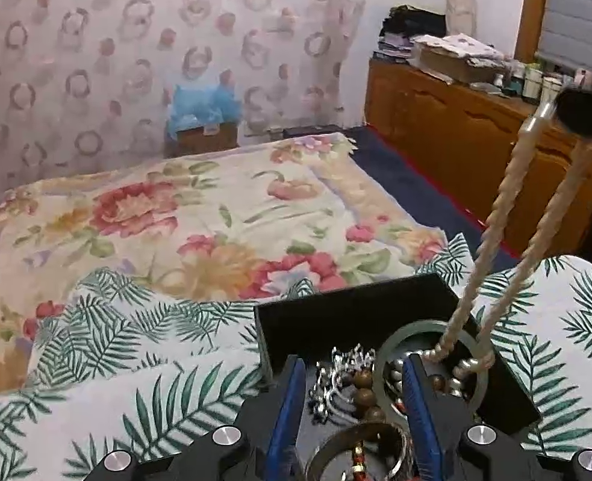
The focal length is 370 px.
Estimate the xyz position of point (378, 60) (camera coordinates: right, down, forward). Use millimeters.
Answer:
(447, -1076, 1977)

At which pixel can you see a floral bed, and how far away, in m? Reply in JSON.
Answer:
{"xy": [187, 224], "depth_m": 0.924}

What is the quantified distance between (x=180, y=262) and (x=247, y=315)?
234 millimetres

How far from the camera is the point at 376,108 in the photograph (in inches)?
82.82

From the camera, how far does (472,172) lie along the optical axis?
59.17 inches

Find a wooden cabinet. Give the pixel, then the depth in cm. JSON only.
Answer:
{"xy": [476, 145], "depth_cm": 144.7}

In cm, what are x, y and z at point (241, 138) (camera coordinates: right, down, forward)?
(-31.4, -57.0, 202.4)

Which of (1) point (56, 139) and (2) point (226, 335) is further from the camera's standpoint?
(1) point (56, 139)

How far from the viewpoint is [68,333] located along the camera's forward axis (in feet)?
1.572

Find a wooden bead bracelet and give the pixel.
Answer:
[363, 389]

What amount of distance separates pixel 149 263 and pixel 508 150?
52.82 inches

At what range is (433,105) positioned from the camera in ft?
5.407

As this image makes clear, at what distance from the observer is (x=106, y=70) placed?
1.541 m

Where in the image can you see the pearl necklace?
(492, 235)

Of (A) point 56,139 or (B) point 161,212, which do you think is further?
(A) point 56,139

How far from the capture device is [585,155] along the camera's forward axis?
0.311 feet

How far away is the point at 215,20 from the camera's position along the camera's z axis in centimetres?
163.8

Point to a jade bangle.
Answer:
(394, 343)

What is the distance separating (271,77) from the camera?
6.223 ft

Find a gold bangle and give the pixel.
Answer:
(361,455)

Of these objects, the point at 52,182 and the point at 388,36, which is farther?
the point at 388,36

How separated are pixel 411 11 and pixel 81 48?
1.746 m

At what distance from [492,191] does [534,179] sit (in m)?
0.236
